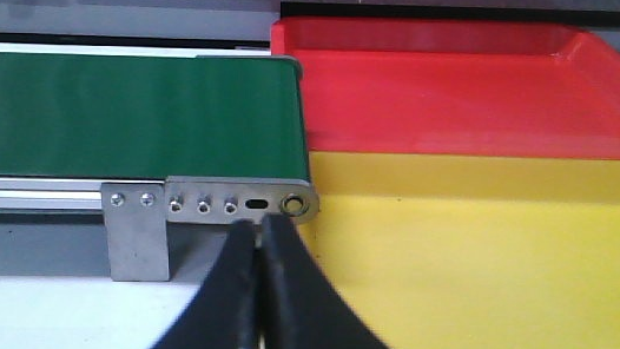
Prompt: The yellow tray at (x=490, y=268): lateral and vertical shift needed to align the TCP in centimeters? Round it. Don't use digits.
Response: right thirteen centimetres, down fourteen centimetres

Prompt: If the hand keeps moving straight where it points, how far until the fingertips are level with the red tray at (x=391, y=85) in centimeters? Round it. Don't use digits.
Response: forty-two centimetres

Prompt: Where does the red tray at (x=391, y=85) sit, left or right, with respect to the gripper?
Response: right

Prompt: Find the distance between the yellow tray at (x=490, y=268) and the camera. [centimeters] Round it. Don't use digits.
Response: thirty-four centimetres

